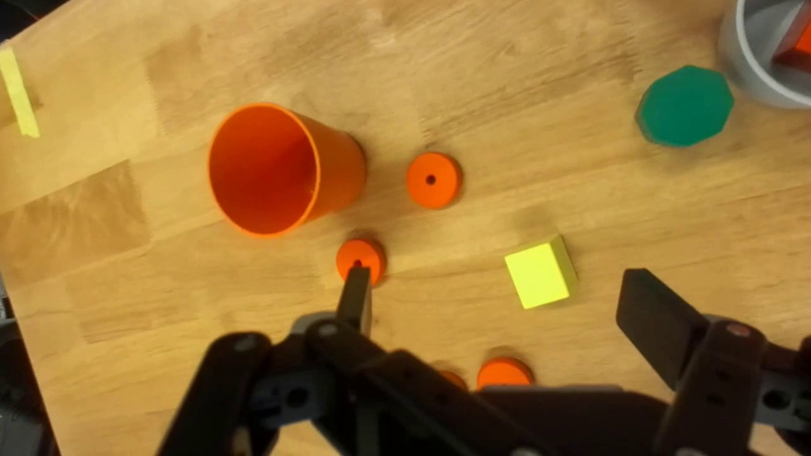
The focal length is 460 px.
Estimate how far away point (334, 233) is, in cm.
34.9
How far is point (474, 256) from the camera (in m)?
0.32
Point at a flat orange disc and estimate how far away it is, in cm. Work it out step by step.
Pixel: (438, 193)
Edges: (434, 151), (434, 208)
Apparent size = 208 - 151 = 57 px
True size: about 3.7 cm
Depth = focal length * true size / apparent size = 460 * 3.7 / 57 = 29.9 cm
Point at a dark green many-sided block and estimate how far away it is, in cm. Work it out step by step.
Pixel: (685, 107)
Edges: (668, 73), (700, 142)
Apparent size = sqrt((700 - 668)^2 + (142 - 73)^2) = 76 px
True size: about 3.7 cm
Depth = focal length * true size / apparent size = 460 * 3.7 / 76 = 22.4 cm
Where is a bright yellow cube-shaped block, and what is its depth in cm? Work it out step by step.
Pixel: (538, 277)
Edges: (513, 284), (571, 262)
Apparent size = sqrt((571 - 513)^2 + (284 - 262)^2) = 62 px
True size: about 3.9 cm
Depth = focal length * true size / apparent size = 460 * 3.9 / 62 = 28.9 cm
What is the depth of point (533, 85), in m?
0.29
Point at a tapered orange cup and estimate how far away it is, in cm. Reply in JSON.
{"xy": [339, 168], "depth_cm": 27.8}
